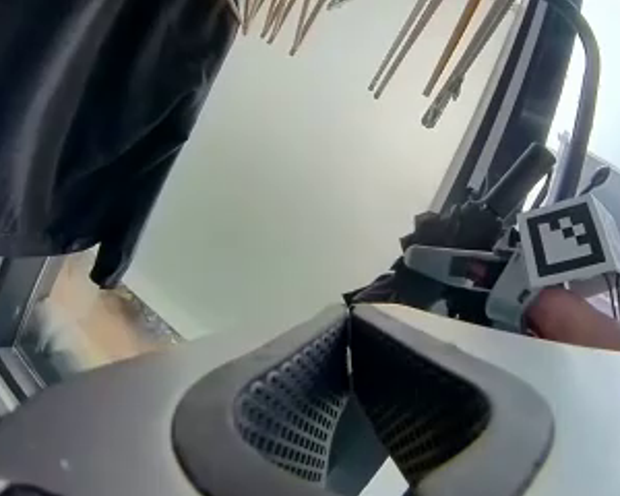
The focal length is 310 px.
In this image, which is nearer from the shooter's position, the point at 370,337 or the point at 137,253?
the point at 370,337

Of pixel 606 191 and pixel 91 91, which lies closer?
pixel 91 91

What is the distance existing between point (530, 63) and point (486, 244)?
552 mm

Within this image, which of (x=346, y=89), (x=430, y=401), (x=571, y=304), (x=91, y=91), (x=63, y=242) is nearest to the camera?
(x=430, y=401)

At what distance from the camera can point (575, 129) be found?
29.6 centimetres

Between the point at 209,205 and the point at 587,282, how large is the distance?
2.269ft

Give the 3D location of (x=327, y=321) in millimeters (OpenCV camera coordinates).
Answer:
(5, 24, 104)

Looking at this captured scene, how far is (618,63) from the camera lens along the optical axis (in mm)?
528

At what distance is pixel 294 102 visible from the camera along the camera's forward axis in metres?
0.673

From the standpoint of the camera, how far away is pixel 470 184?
53.3 cm

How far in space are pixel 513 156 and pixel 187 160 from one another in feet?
2.470

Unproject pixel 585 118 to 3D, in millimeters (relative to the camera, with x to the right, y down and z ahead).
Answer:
(358, -145, 289)

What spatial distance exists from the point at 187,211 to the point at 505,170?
28.20 inches

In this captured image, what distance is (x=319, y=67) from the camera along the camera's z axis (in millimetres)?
663

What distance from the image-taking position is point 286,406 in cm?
8.7

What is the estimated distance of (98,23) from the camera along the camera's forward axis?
33.1cm

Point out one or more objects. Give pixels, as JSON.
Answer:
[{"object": "black coat", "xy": [34, 81]}]

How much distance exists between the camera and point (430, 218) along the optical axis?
1.015 ft
